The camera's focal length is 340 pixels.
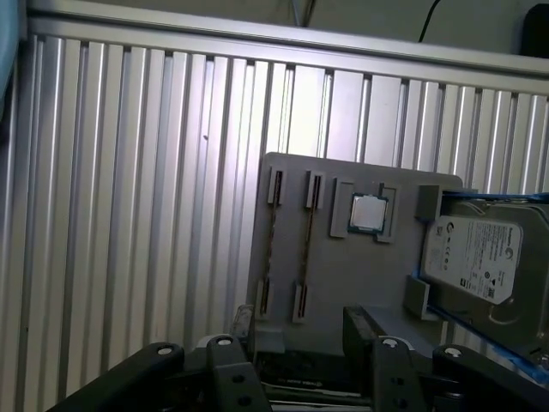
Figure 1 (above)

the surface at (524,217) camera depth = 22.3 centimeters
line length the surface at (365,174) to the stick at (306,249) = 9.5 centimeters
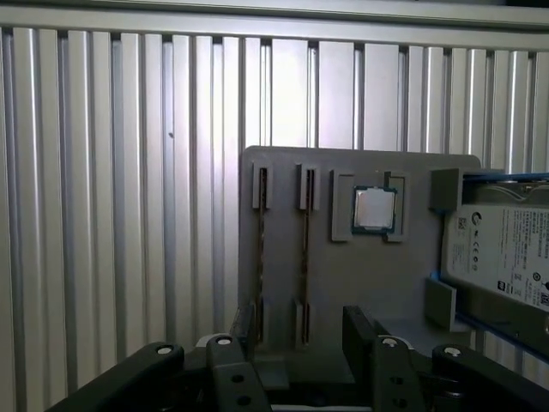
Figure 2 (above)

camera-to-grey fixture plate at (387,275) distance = 28.8 centimeters
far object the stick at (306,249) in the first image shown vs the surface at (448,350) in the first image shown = the stick at (306,249) in the first image shown
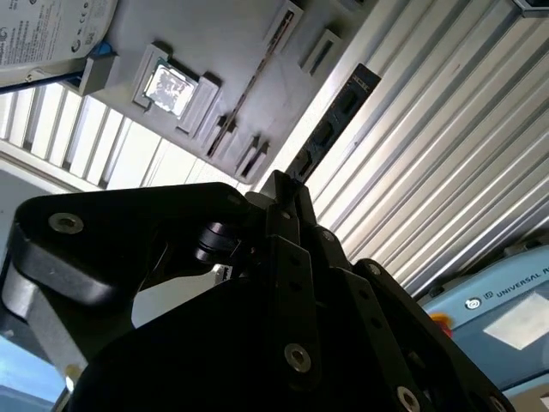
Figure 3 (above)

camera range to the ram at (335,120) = 13.8 centimeters
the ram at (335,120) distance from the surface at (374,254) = 27.8 centimeters
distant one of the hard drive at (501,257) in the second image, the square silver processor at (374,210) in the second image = the square silver processor
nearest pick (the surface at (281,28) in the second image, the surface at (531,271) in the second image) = the surface at (531,271) in the second image
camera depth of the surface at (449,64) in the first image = 34.5 centimeters
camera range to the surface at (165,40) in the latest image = 27.8 centimeters
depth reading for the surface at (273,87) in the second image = 27.9 centimeters
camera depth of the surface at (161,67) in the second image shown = 27.1 centimeters
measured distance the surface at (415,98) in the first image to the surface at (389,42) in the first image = 6.2 centimeters
